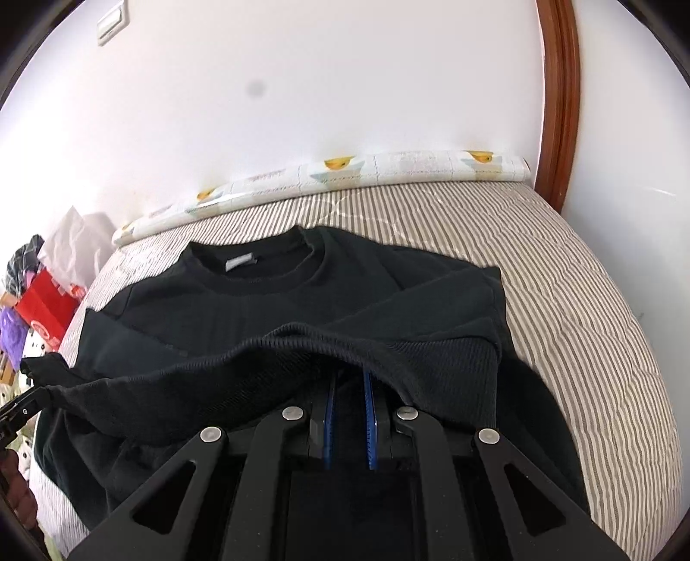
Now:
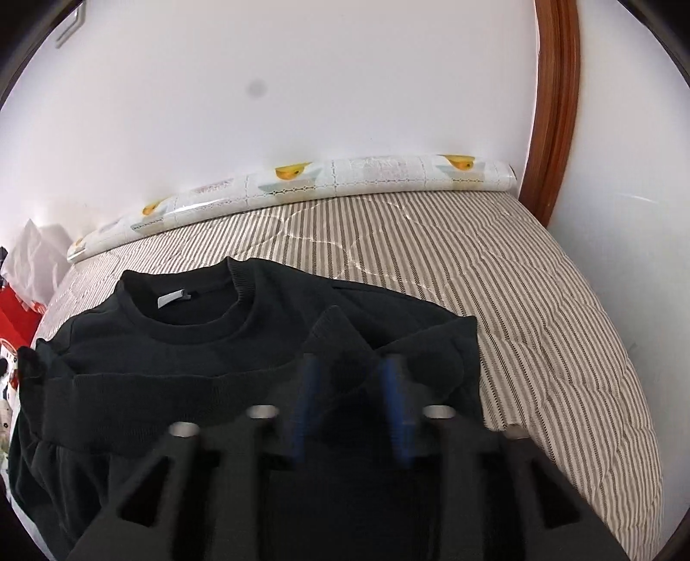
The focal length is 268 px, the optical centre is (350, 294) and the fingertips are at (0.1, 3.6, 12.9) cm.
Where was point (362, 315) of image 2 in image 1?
[411, 265]
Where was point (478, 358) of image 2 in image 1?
[502, 295]
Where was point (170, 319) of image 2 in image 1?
[241, 276]
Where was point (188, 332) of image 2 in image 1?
[260, 284]
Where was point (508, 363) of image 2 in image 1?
[527, 304]
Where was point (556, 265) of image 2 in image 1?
[565, 238]
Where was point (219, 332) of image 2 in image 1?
[291, 282]
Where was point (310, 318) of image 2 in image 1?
[374, 269]
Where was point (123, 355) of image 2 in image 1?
[191, 309]
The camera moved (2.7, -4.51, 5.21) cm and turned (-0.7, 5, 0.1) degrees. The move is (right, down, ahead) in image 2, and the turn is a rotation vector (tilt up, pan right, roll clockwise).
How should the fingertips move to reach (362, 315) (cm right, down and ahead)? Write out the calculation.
In image 1: (411, 265)
Lens distortion: small
With the camera's turn undone = (411, 265) rotated by (0.7, -5, -0.1) degrees = (387, 262)
Parallax in y = 262 − 315 = -53 px
Pixels from centre = 262 − 294 = -32 px
Depth = (focal length × move down − pixels from centre × move ahead) / parallax = (268 × (-4.51) − (-32) × 5.21) / (-53) = (-1208.68 − (-166.72)) / (-53) = -1041.96 / (-53) = 19.7 cm
Right of the camera = (x − centre x) × depth / focal length = (362 − 350) × 19.7 / 268 = 0.9 cm
Down from the camera = (y − centre y) × depth / focal length = (315 − 294) × 19.7 / 268 = 1.5 cm
Offset = (right, down, depth) − fingertips = (0.9, 1.5, 19.7) − (0.1, 3.6, 12.9) = (0.8, -2.1, 6.8) cm
Between the fingers? no
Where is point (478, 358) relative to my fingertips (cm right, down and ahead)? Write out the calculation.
In image 1: (502, 295)
Lens distortion: too large to triangulate
Depth ≈ 16.2 cm
Right of the camera ≈ 8.6 cm
Down from the camera ≈ 4.3 cm
Offset = (right, down, depth) − fingertips = (8.6, 4.3, 16.2) − (0.1, 3.6, 12.9) = (8.5, 0.7, 3.3) cm
Between the fingers? no
